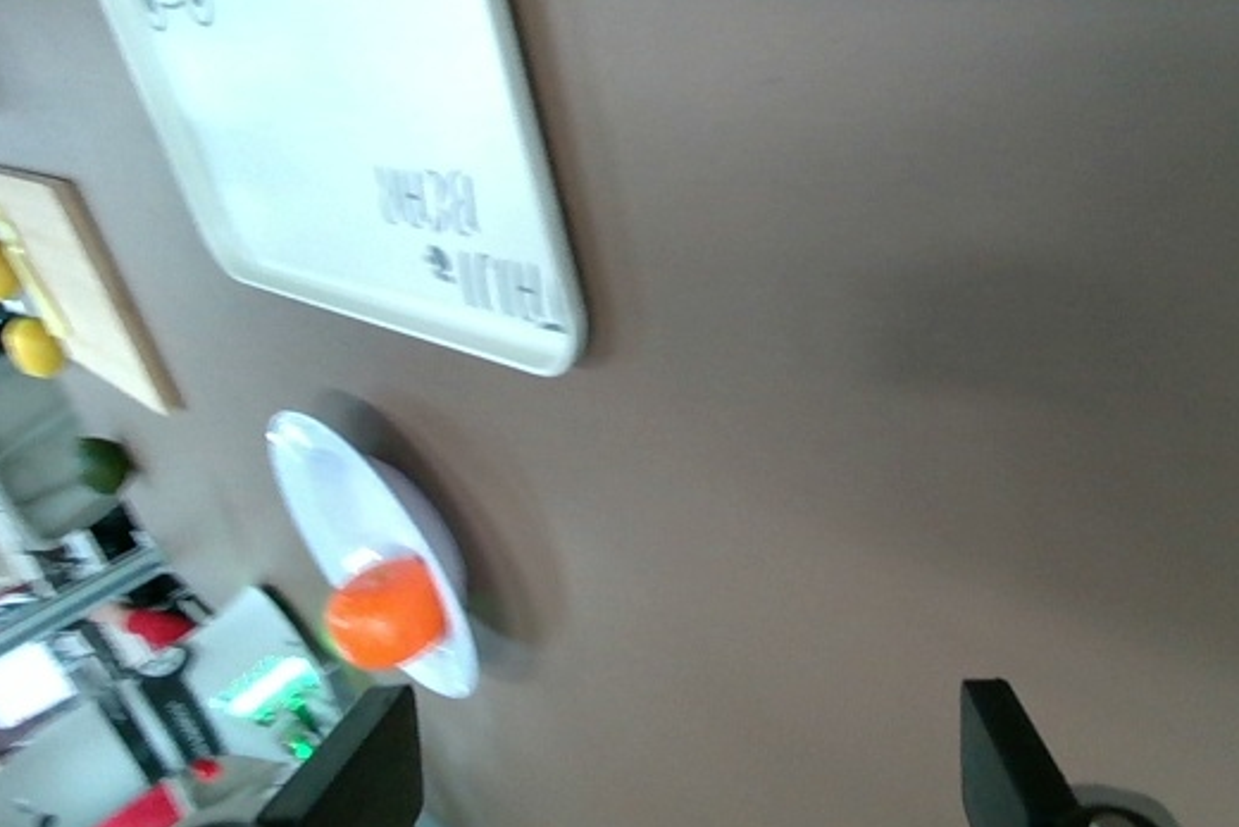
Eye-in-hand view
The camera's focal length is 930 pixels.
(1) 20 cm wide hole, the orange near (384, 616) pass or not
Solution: yes
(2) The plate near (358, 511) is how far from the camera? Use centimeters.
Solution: Close to 65.0 cm.
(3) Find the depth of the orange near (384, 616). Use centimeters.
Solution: Estimated at 57.2 cm.
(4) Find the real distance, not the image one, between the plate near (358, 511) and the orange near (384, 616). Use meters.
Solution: They're about 0.107 m apart.
